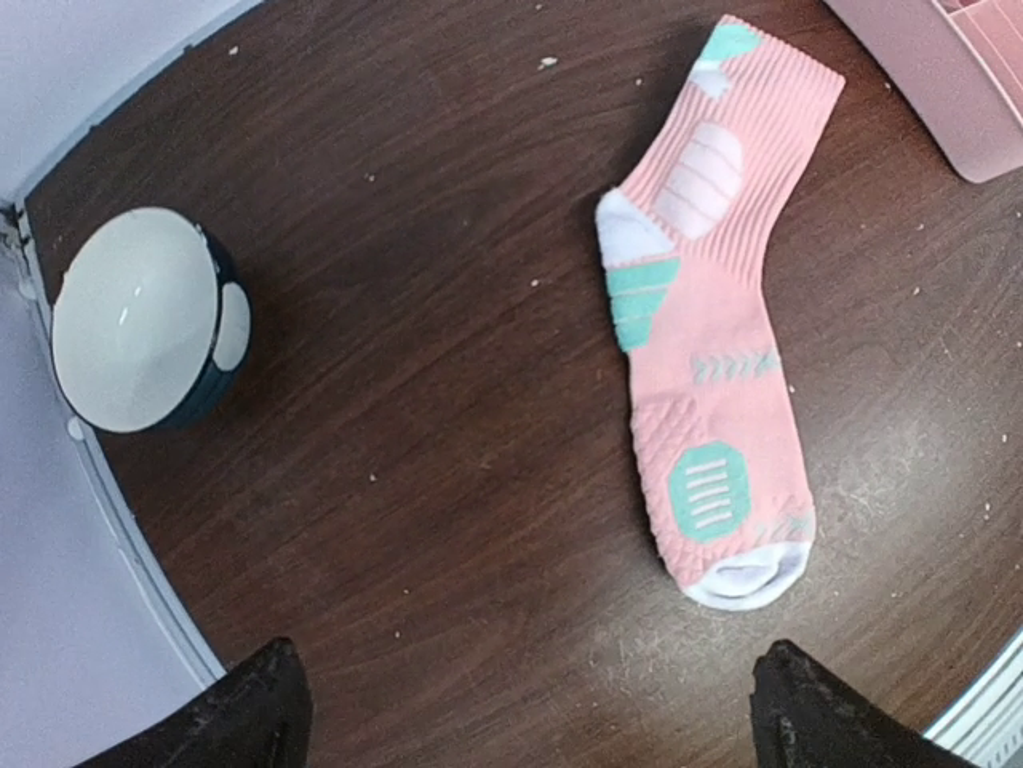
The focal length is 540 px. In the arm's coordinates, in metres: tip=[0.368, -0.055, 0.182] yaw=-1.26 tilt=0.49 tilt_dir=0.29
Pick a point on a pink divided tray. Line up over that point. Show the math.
Pink divided tray: at (947, 72)
Going straight down, the gripper lands at: (525, 528)
Error right in the picture: about 0.274 m
Error up in the picture: about 0.278 m
Picture right, in the arm's axes = (cos(yaw), sin(yaw)) = (cos(-1.26), sin(-1.26)) = (0.306, -0.952)
Picture up, in the arm's axes = (-sin(yaw), cos(yaw)) = (0.952, 0.306)
Move = error right * picture right + error up * picture up = 0.274 * (0.306, -0.952) + 0.278 * (0.952, 0.306) = (0.349, -0.176) m
Goal = tip + move = (0.368, -0.055) + (0.349, -0.176) = (0.717, -0.231) m
Length of the move = sqrt(0.349^2 + (-0.176)^2) = 0.391 m
Already lined up (within 0.02 m)? 0.391 >= 0.02, so no
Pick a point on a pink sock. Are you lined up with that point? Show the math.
Pink sock: at (683, 231)
Going straight down, the gripper lands at: (525, 528)
Error right in the picture: about 0.081 m
Error up in the picture: about 0.154 m
Picture right, in the arm's axes = (cos(yaw), sin(yaw)) = (cos(-1.26), sin(-1.26)) = (0.306, -0.952)
Picture up, in the arm's axes = (-sin(yaw), cos(yaw)) = (0.952, 0.306)
Move = error right * picture right + error up * picture up = 0.081 * (0.306, -0.952) + 0.154 * (0.952, 0.306) = (0.171, -0.030) m
Goal = tip + move = (0.368, -0.055) + (0.171, -0.030) = (0.539, -0.085) m
Length of the move = sqrt(0.171^2 + (-0.030)^2) = 0.174 m
Lined up (within 0.02 m)? 0.174 >= 0.02, so no
